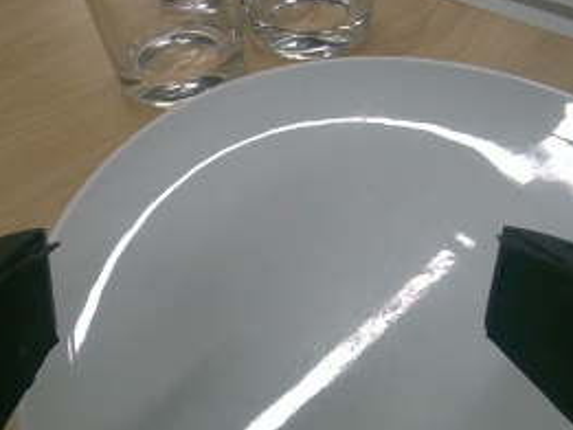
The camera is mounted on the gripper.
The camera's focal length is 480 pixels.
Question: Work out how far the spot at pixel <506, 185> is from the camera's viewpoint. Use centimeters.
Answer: 17.4 cm

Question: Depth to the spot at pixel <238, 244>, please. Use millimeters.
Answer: 161 mm

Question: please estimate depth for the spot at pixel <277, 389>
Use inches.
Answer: 5.2 in

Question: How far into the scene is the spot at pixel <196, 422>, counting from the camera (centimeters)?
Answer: 12.4 cm

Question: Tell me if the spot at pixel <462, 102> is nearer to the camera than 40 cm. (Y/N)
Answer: Y

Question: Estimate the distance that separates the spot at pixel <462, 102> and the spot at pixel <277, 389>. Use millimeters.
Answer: 125 mm

